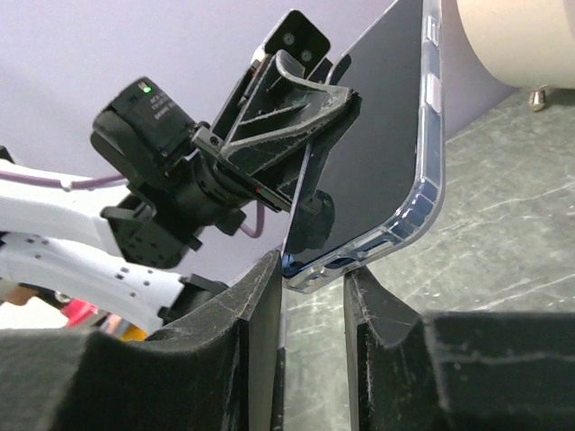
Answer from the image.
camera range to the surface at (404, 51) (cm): 15.9
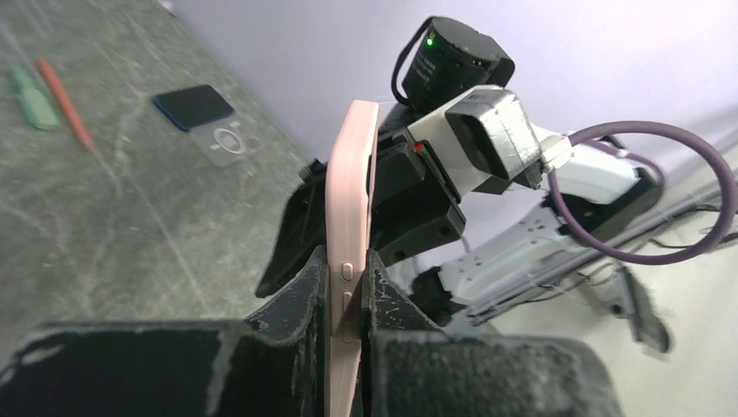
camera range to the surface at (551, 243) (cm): 51.5
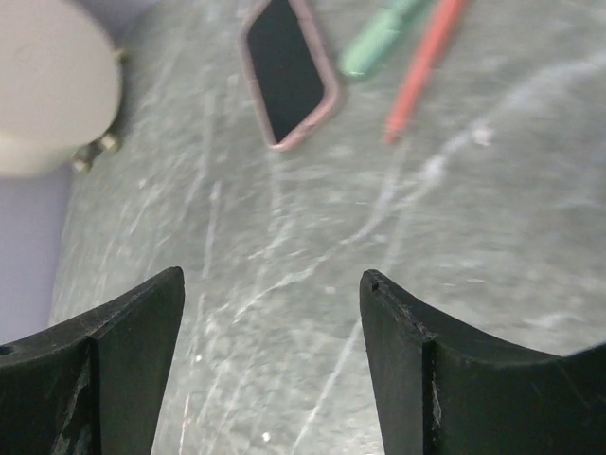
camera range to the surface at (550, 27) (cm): 21.9
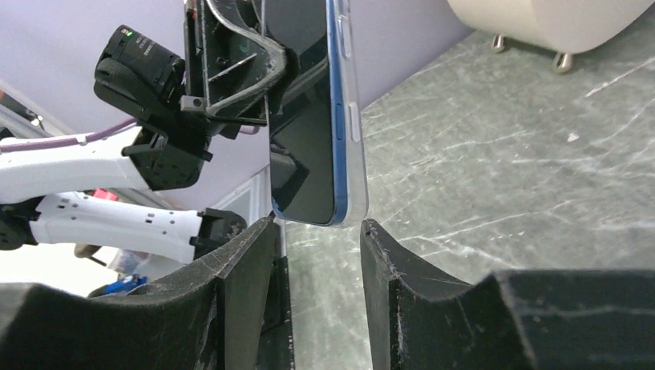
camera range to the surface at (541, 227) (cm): 36.7
